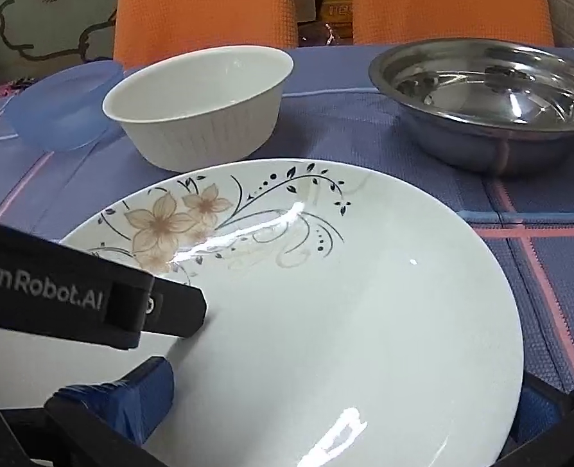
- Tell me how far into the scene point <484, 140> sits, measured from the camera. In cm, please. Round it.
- 20 cm
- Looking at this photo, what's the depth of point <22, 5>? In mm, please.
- 1280 mm
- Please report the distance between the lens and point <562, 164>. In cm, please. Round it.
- 23 cm
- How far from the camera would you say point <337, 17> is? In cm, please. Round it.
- 106 cm
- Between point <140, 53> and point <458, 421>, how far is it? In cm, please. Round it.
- 87 cm
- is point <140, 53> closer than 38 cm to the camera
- no
